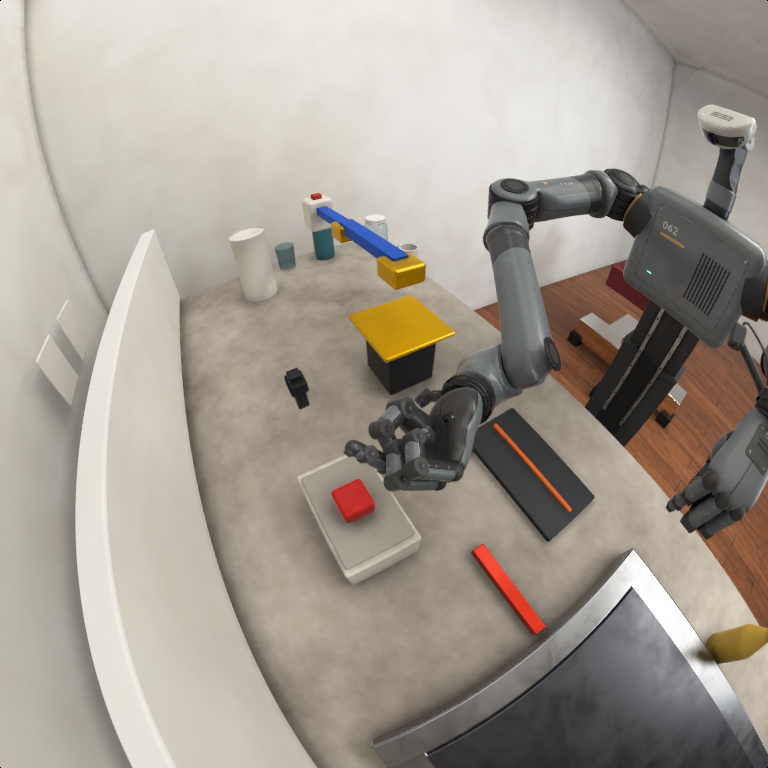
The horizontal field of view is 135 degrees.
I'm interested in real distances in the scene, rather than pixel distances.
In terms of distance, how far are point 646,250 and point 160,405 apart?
999 millimetres

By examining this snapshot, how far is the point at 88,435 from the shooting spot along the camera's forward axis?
0.273 metres

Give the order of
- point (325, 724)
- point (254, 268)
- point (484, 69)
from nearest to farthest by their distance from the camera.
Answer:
point (325, 724) → point (254, 268) → point (484, 69)

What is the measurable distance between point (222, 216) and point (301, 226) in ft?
1.257

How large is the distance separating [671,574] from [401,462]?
62.2 cm

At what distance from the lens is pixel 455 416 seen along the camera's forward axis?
12.71 inches

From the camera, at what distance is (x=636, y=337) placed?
74.4cm

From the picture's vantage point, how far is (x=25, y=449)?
1.343ft

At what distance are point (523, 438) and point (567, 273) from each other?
9.962 ft

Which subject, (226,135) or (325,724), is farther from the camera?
(226,135)

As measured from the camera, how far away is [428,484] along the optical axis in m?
0.287

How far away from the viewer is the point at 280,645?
368 millimetres

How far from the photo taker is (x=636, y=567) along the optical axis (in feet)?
1.232

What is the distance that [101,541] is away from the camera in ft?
0.639

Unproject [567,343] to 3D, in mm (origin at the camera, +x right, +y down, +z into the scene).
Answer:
(1398, -309, 2211)

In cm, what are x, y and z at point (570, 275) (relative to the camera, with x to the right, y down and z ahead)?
(195.6, -113.8, 291.7)

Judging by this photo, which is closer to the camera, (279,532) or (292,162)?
(279,532)

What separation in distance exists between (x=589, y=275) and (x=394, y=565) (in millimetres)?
3721

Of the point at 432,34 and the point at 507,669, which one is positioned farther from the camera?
the point at 432,34

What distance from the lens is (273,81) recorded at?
855 mm

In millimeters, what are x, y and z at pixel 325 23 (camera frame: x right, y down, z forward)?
(-240, -1479, 731)

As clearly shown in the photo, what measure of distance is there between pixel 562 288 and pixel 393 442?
3180mm

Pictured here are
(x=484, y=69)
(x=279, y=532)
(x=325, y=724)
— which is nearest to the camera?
(x=325, y=724)
